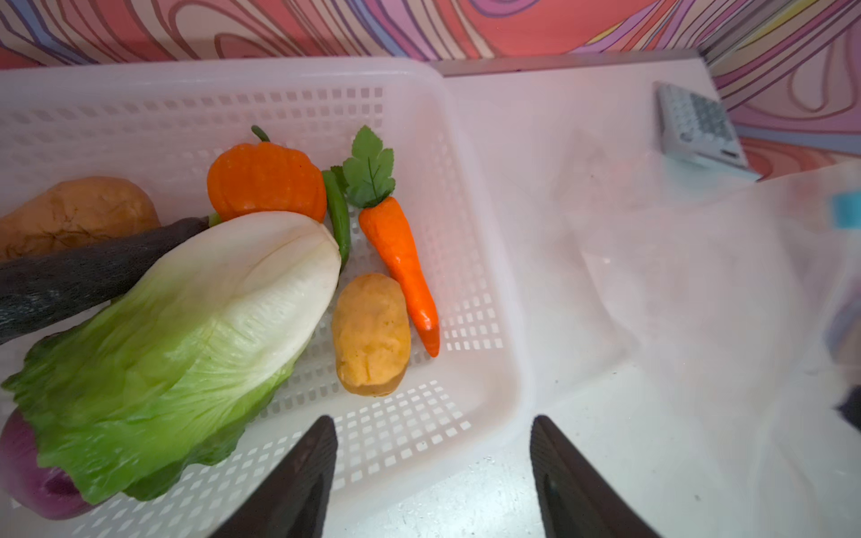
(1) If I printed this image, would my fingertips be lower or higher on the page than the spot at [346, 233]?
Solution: In the image, the fingertips appear lower than the spot at [346, 233].
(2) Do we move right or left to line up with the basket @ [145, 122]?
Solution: Confirmed: left.
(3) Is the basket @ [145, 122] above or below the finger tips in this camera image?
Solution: The basket @ [145, 122] appears above the finger tips in the camera image.
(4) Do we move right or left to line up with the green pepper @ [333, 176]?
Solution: Confirmed: left.
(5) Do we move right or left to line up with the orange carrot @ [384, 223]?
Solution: Confirmed: left.
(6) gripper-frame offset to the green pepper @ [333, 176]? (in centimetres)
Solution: Move 8.7cm to the left, 3.3cm up and 21.5cm forward.
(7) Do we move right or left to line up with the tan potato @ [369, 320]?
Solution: Confirmed: left.
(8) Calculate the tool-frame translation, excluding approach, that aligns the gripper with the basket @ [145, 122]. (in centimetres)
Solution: To line the gripper up with the basket @ [145, 122] in its own frame, it should move 18.7cm to the left and 7.7cm up.
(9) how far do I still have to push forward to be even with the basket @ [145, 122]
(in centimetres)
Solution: I'd say 15.7cm.
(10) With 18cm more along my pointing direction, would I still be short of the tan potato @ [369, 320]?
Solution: Nope
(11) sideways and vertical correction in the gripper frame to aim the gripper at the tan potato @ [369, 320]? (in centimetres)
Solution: To center the tan potato @ [369, 320] on the tool axis, the gripper moves 4.5cm to the left and 4.7cm down.
